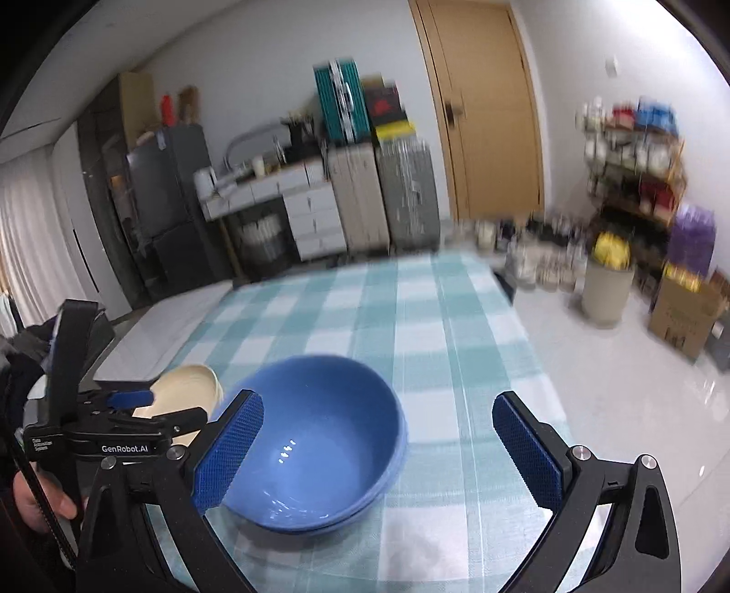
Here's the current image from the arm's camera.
Prompt: From the camera's point of view, is the blue bowls @ 320,438 or the cream plate @ 190,388 farther away?
Response: the cream plate

Prompt: distance camera the surface at 264,347
Response: 47.7 centimetres

Prompt: distance camera the surface at 586,324
Response: 95.0 centimetres

Prompt: What's the camera's distance to the surface at 308,542?
Response: 19.4 centimetres

Prompt: Distance from the cream plate @ 190,388 to the surface at 308,542?
Response: 31.6 centimetres

Prompt: camera to the surface at 398,466 distance pls
Response: 17.4 centimetres

Prompt: Is the surface at 473,172 farther from the camera than the surface at 365,341, or is it the other way around?
Response: the surface at 473,172

